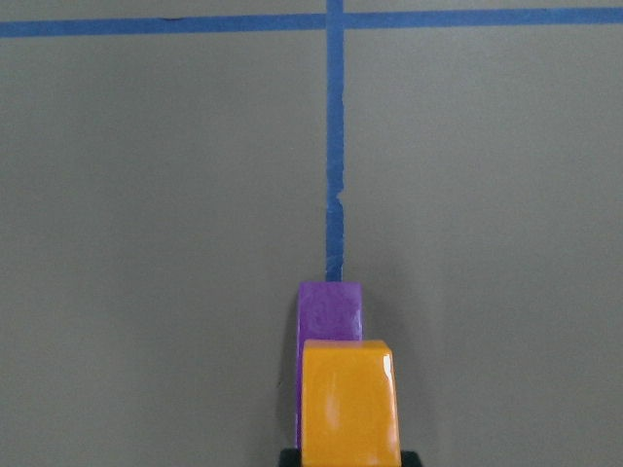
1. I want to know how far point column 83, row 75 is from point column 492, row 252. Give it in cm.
25.4
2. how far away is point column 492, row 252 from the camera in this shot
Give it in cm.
24.4
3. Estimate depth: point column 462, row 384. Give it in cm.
23.6
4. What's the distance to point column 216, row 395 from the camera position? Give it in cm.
24.0
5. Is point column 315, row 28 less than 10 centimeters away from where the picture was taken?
No.
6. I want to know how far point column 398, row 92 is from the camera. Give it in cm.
25.6
